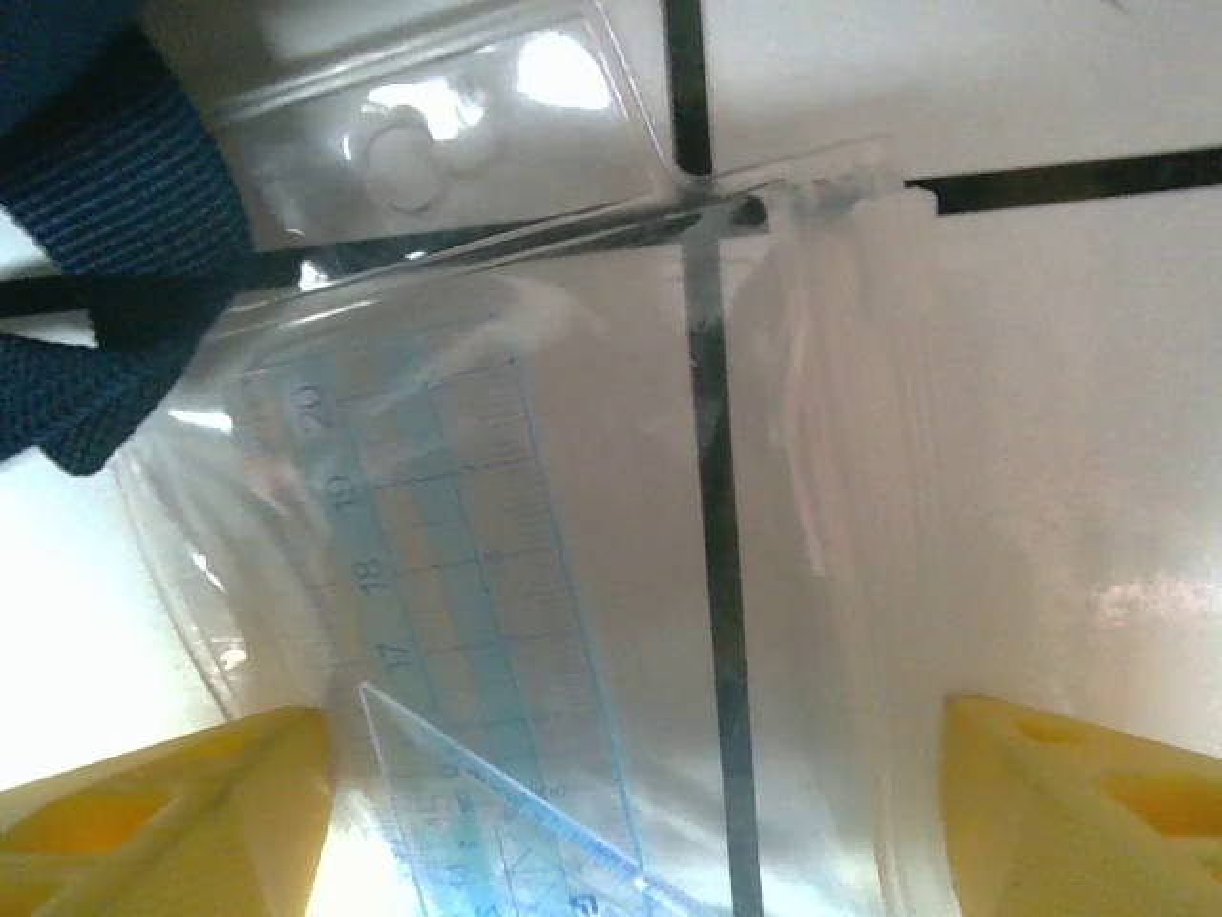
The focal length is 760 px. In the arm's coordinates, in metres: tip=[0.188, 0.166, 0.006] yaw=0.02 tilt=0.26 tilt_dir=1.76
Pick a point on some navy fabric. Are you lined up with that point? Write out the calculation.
Navy fabric: pixel (111, 176)
Where the gripper would land: (627, 745)
Error right in the picture ≈ -0.050 m
Error up in the picture ≈ 0.067 m
Picture right, in the arm's axes = (cos(yaw), sin(yaw)) = (cos(0.02), sin(0.02)) = (1.000, 0.020)
Picture up, in the arm's axes = (-sin(yaw), cos(yaw)) = (-0.020, 1.000)
Move = error right · picture right + error up · picture up = -0.050 · (1.000, 0.020) + 0.067 · (-0.020, 1.000) = (-0.051, 0.066) m
Goal = tip + move = (0.188, 0.166) + (-0.051, 0.066) = (0.137, 0.232) m
Distance to move = √((-0.051)² + 0.066²) = 0.083 m
Lined up (within 0.02 m)? 0.083 ≥ 0.02, so no
